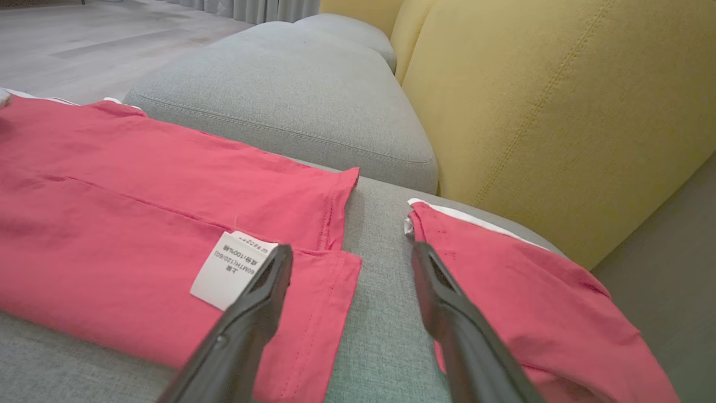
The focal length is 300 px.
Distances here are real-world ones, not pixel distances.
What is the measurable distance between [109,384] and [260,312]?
9.0cm

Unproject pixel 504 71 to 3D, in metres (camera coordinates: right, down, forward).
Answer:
(0.225, -0.200, 0.479)

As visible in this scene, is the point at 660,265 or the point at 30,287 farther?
the point at 660,265

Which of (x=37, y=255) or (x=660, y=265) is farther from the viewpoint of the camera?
(x=660, y=265)

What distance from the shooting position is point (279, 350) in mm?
127

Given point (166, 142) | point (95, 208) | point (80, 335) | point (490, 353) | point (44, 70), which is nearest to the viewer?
point (490, 353)

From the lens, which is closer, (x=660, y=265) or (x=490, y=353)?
(x=490, y=353)

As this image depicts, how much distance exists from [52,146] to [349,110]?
1.383 feet

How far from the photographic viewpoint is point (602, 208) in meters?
0.457

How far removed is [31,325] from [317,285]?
0.421ft

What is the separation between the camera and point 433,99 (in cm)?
80.3

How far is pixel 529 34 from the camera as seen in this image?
1.454 feet

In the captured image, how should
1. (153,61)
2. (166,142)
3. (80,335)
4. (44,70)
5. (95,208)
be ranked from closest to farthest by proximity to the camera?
(80,335), (95,208), (166,142), (44,70), (153,61)

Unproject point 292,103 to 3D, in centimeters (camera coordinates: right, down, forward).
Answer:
(-11.1, -16.3, 51.1)

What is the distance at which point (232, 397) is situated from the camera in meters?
0.057

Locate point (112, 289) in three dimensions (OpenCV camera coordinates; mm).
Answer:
(-112, 40, 126)

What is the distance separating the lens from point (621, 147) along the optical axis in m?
0.402

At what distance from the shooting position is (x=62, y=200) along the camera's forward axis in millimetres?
161

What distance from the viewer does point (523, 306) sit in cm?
16.6

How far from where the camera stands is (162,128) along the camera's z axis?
27.3 centimetres

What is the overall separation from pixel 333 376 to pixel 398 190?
23.9 cm

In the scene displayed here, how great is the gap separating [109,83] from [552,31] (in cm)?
152.7

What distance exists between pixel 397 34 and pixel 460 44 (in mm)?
1373
